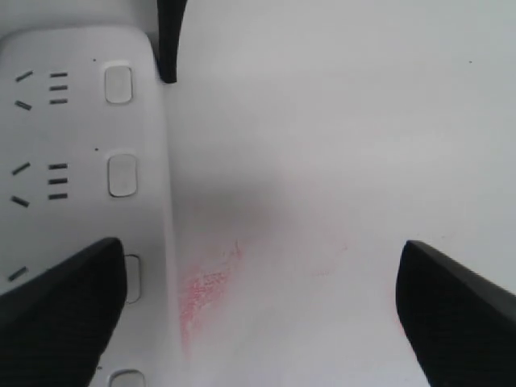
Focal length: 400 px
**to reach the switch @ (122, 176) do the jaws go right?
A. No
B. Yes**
A

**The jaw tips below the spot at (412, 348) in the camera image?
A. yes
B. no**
B

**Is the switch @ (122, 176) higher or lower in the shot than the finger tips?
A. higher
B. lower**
A

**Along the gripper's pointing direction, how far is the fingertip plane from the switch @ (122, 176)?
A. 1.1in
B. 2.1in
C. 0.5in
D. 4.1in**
B

